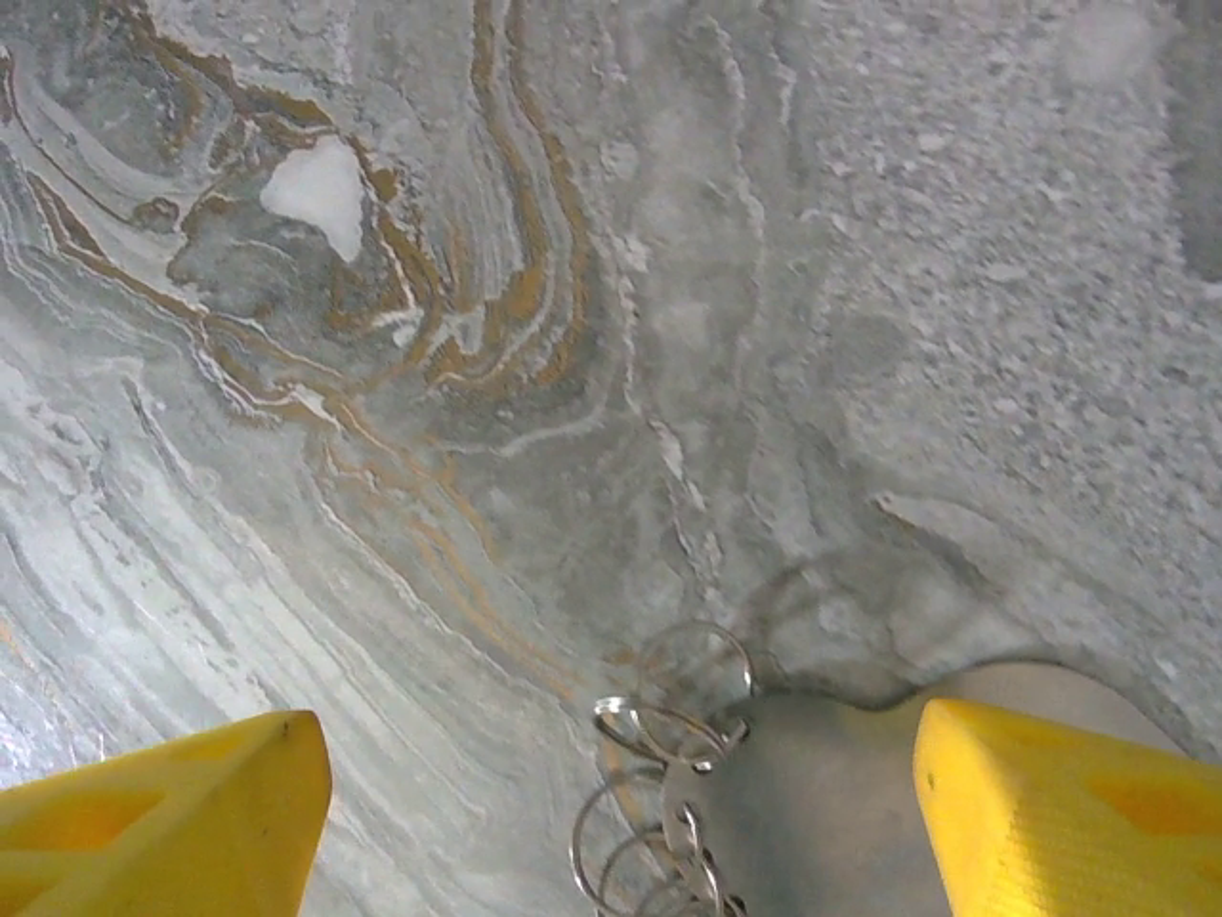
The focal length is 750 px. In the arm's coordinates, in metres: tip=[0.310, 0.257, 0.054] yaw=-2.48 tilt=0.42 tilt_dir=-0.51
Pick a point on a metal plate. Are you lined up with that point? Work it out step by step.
Metal plate: pixel (812, 826)
Where the gripper would land: (656, 651)
Error right in the image ≈ 0.027 m
Error up in the image ≈ -0.031 m
Image right, in the arm's axes = (cos(yaw), sin(yaw)) = (cos(-2.48), sin(-2.48)) = (-0.789, -0.614)
Image up, in the arm's axes = (-sin(yaw), cos(yaw)) = (0.614, -0.789)
Move = error right × image right + error up × image up = 0.027 × (-0.789, -0.614) + (-0.031) × (0.614, -0.789) = (-0.040, 0.008) m
Goal = tip + move = (0.310, 0.257) + (-0.040, 0.008) = (0.270, 0.265) m
Length of the move = √((-0.040)² + 0.008²) = 0.041 m
Lined up (within 0.02 m)? 0.041 ≥ 0.02, so no
